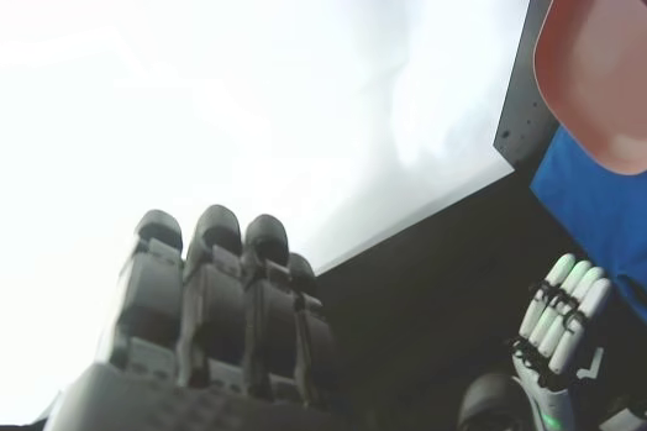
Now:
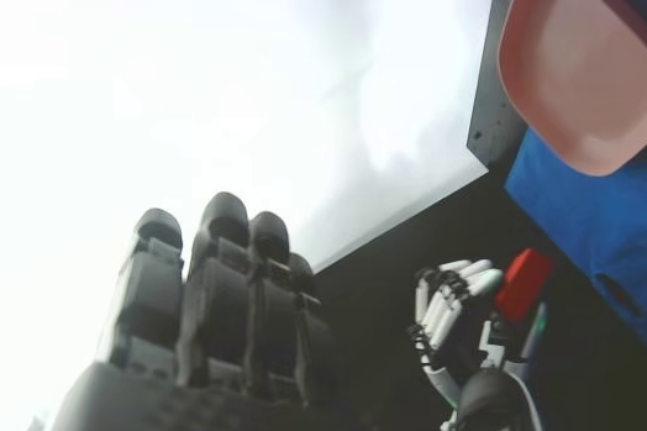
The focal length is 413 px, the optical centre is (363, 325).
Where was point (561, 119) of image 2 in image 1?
[592, 119]
